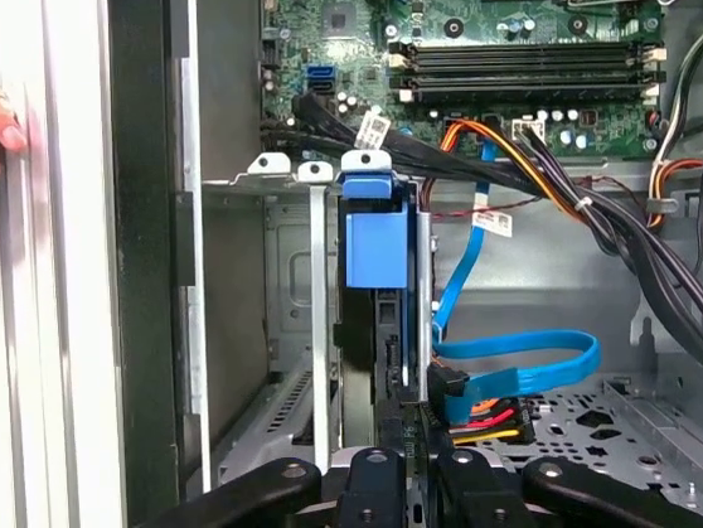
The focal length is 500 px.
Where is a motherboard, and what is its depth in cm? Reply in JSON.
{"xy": [425, 24], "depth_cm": 30.9}
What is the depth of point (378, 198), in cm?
17.5
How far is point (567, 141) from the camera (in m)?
0.300
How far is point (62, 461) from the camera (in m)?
0.356
